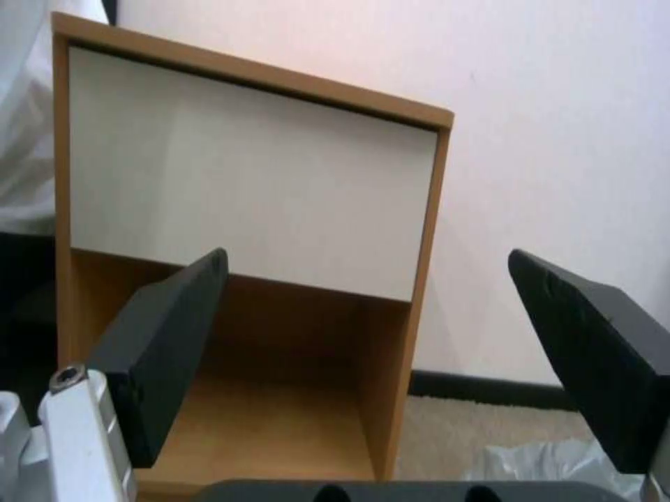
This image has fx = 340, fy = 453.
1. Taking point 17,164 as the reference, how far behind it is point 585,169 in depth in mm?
Behind point 17,164, at a greater camera distance, sits point 585,169, by 421 mm.
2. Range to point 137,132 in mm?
Measured from the camera, point 137,132 is 325 mm away.
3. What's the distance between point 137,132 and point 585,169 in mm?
The vector from point 137,132 to point 585,169 has a length of 854 mm.
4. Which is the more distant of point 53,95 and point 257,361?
Comparing how far point 53,95 and point 257,361 are from the camera, the farther is point 257,361.
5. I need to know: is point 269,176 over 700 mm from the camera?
No.
